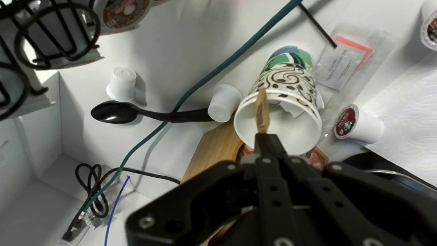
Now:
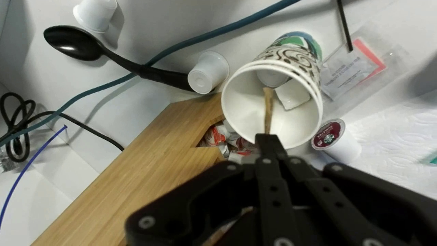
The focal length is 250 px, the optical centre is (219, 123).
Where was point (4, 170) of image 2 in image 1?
[95, 227]
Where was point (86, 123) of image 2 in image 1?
[143, 169]
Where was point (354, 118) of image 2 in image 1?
[366, 99]
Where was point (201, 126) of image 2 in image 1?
[232, 149]
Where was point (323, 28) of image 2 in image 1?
[304, 36]
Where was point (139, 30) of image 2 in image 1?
[159, 86]
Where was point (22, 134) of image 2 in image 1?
[99, 194]
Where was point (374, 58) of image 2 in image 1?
[359, 46]
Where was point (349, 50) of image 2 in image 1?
[334, 46]
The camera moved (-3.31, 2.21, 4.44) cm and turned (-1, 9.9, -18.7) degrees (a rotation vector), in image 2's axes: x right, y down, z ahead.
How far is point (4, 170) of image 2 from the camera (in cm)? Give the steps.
In image 1: (95, 227)
Lens distortion: small
Corrected for the turn = (95, 227) rotated by (1, -9.9, 18.7) degrees = (6, 176)
Disparity in y = 176 − 170 = 6 px, too small to triangulate
Depth by eye ≈ 57.6 cm
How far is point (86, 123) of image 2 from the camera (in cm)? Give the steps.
In image 1: (143, 169)
Lens distortion: small
Corrected for the turn = (143, 169) rotated by (1, -9.9, 18.7) degrees = (82, 132)
Disparity in y = 132 − 123 = 9 px, too small to triangulate
Depth by eye ≈ 58.2 cm
